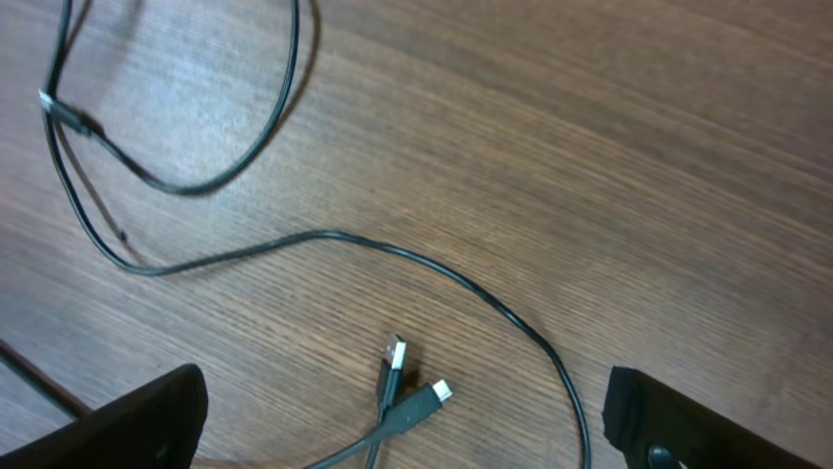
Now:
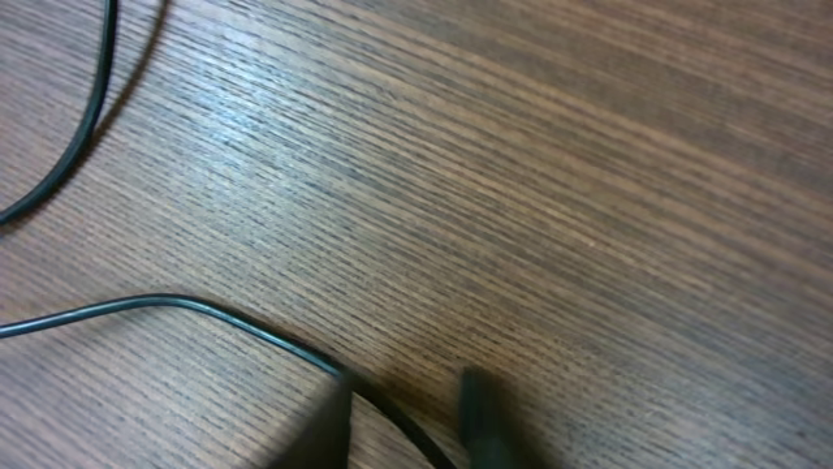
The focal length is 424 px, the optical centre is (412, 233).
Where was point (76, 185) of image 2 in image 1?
[260, 161]
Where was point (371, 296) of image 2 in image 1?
[443, 215]
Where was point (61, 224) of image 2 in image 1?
[249, 186]
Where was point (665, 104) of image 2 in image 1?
[584, 115]
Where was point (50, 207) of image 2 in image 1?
[242, 176]
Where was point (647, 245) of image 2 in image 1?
[579, 182]
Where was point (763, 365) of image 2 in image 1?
[632, 235]
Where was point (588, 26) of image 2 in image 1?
[547, 77]
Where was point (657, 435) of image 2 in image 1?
[588, 273]
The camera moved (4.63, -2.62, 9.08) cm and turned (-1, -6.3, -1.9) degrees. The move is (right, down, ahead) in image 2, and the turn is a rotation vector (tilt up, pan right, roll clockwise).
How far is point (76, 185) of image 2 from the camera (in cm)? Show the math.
Match in image 1: (260, 161)
Lens distortion: small
With the camera's turn undone = (260, 161) rotated by (1, 6.3, 1.9) degrees = (313, 152)
Disparity in x = 313 - 76 = 237 px
Pixels from centre = 313 - 412 = -99 px
Depth = (focal length * move right - pixels from centre * move ahead) / disparity = (424 * 4.63 - (-99) * 9.08) / 237 = (1963.12 - (-898.92)) / 237 = 2862.04 / 237 = 12.1 cm
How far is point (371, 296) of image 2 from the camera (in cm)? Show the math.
Match in image 1: (443, 215)
Lens distortion: small
With the camera's turn undone = (443, 215) rotated by (1, 6.3, 1.9) degrees = (491, 209)
Disparity in x = 491 - 371 = 120 px
Pixels from centre = 491 - 412 = 79 px
Depth = (focal length * move right - pixels from centre * move ahead) / disparity = (424 * 4.63 - 79 * 9.08) / 120 = (1963.12 - 717.32) / 120 = 1245.8 / 120 = 10.4 cm
